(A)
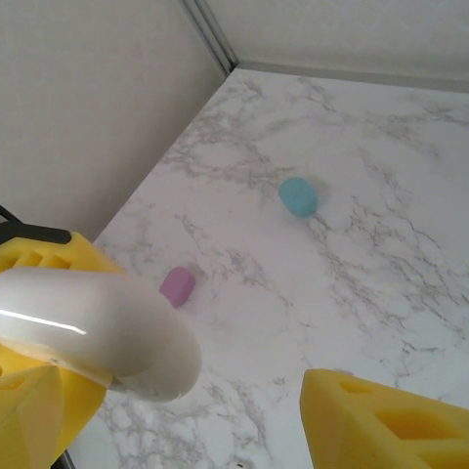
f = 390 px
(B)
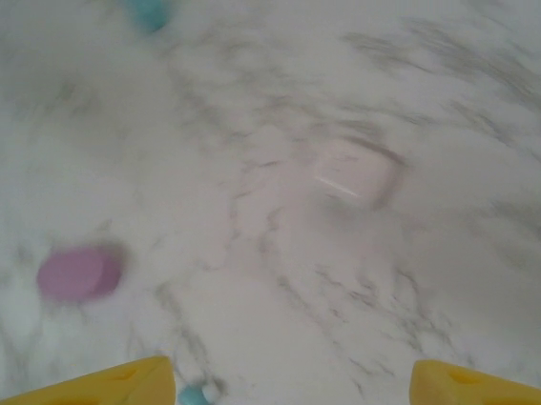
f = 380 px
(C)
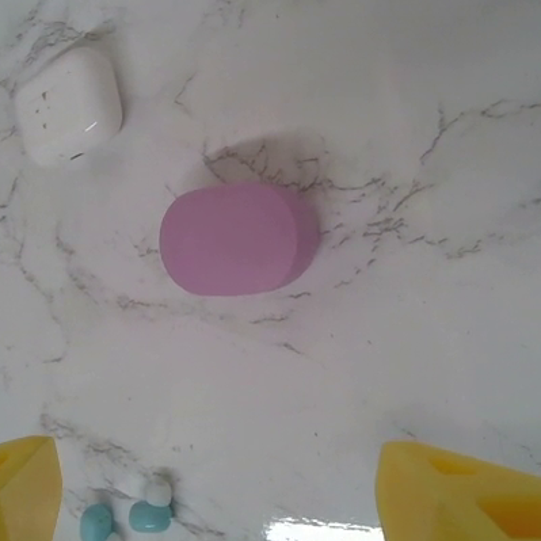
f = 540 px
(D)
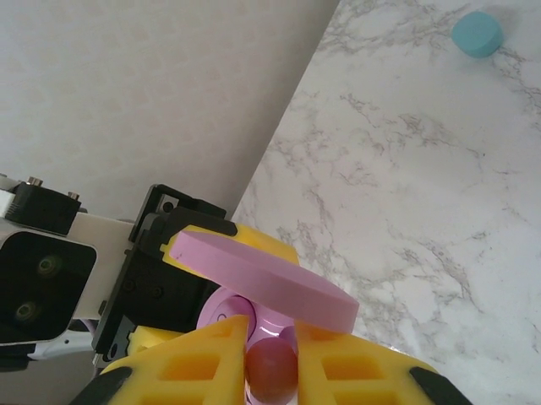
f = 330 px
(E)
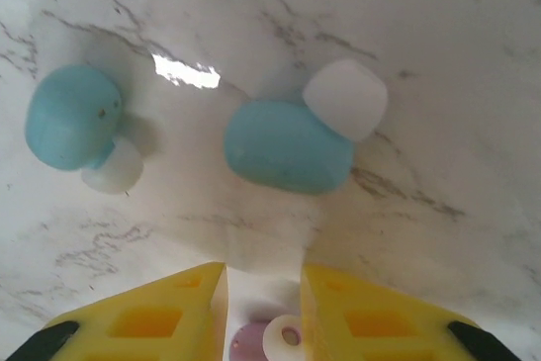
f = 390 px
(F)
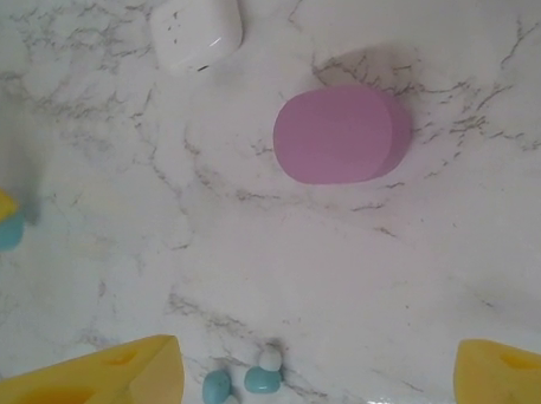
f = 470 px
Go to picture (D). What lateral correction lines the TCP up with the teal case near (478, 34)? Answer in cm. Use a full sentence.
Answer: The lateral offset of the teal case near (478, 34) from the gripper fingertips is 23.8 cm to the right.
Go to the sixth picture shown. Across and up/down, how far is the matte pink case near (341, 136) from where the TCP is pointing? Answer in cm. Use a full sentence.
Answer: Lining the jaws up with the matte pink case near (341, 136) requires a translation of 0.9 cm to the right and 0.7 cm up.
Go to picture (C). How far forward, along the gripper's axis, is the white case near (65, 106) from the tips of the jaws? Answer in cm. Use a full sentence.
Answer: Projected onto the approach axis, the distance from the fingertips to the white case near (65, 106) comes to 17.4 cm.
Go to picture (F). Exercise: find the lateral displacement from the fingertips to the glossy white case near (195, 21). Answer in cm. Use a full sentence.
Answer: The horizontal offset in the image from the tool tip to the glossy white case near (195, 21) is 6.3 cm to the left.
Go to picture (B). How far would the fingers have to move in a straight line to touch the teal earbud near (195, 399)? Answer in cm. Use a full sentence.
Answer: The teal earbud near (195, 399) is located 18.3 cm from the end effector's fingertips.
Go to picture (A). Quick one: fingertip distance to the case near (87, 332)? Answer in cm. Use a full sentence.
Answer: From the fingertips, the distance to the case near (87, 332) comes to 2.7 cm.
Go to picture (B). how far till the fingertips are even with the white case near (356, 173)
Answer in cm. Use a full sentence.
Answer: Along where the gripper points, the separation between its tips and the white case near (356, 173) is 19.1 cm.
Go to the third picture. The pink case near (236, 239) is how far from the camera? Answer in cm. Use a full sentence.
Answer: From the lens, the pink case near (236, 239) is about 18.7 cm away.
